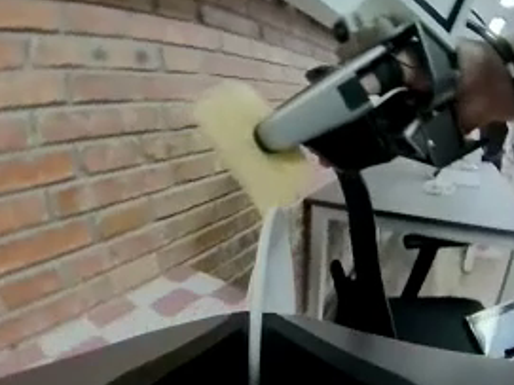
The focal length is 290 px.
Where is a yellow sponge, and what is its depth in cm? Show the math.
Pixel: (230, 109)
Endpoints: (212, 87), (294, 202)
Apparent size = √((294 − 212)² + (202 − 87)²) = 141 px
Real size ≈ 9.4 cm
Depth = focal length × real size ÷ apparent size = 290 × 9.4 ÷ 141 = 19.3 cm
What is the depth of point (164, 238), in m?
0.572
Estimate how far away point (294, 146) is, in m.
0.197
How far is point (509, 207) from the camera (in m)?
0.839
